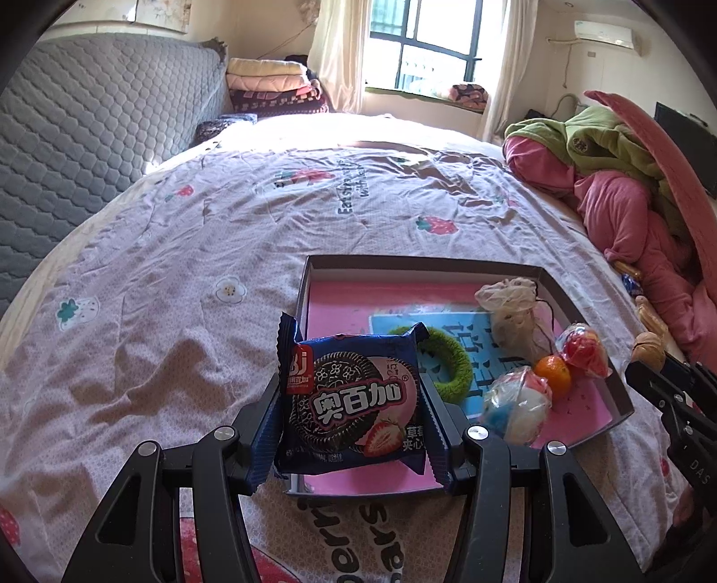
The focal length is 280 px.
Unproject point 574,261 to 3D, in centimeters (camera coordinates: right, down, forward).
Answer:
(41.3, -8.7, 39.4)

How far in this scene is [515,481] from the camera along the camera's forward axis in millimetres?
60

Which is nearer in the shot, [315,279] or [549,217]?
[315,279]

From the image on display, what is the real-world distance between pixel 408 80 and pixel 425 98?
2.463 ft

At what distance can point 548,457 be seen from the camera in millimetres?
58

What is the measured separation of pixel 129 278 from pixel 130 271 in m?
0.014

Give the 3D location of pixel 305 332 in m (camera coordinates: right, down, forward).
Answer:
(-0.042, 0.021, 0.236)

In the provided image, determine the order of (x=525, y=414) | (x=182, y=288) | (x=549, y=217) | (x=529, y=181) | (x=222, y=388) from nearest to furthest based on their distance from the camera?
1. (x=525, y=414)
2. (x=222, y=388)
3. (x=182, y=288)
4. (x=549, y=217)
5. (x=529, y=181)

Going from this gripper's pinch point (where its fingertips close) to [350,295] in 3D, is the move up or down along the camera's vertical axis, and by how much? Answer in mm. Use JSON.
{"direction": "up", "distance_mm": 47}

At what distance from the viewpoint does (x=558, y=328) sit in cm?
25.9

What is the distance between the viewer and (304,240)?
34.6 centimetres

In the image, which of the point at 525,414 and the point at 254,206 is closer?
the point at 525,414

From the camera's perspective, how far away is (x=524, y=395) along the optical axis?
144 mm

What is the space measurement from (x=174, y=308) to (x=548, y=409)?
0.324m

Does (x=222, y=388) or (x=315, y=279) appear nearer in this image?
(x=222, y=388)

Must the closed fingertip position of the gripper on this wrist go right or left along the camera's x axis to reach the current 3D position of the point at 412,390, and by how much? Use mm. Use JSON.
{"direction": "right", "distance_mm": 23}

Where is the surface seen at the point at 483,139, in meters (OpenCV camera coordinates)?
(1.351, -1.757, 2.268)

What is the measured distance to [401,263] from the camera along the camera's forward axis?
294 millimetres

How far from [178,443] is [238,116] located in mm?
1498

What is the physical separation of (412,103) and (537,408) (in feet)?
9.574

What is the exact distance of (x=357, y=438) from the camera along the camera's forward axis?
93mm

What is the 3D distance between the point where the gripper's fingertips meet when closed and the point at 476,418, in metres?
0.119

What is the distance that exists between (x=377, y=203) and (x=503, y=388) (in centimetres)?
36.3

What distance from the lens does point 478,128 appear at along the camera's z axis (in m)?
2.296

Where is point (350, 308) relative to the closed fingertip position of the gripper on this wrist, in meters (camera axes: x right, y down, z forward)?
(-0.003, -0.034, 0.138)

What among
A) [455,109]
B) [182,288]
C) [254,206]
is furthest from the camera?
[455,109]

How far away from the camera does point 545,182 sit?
26.93 inches
